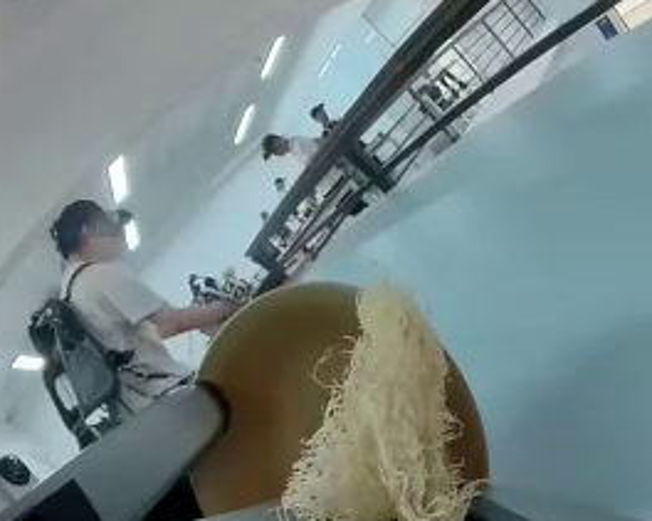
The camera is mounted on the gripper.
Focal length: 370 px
- Camera distance of the spot at <245, 43> (centimeters)? Format: JSON
- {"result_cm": 327.7}
- From where the camera sits, does the spot at <349, 82> lie nearer than the spot at <539, 270>? Format: JSON
- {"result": false}
- please estimate depth for the spot at <166, 43>
Report lengths in centimeters. Format: JSON
- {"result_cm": 286.5}
- Estimate the distance between the camera and the spot at <581, 243>. Report lengths in centimeters. Format: JSON
- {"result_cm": 24.2}
- closer to camera: the spot at <228, 448> or the spot at <601, 198>? Format: JSON
- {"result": "spot at <228, 448>"}
- how far is the spot at <581, 243> from the spot at <601, 198> in real life
Report lengths in centimeters. Format: JSON
- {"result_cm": 5.3}
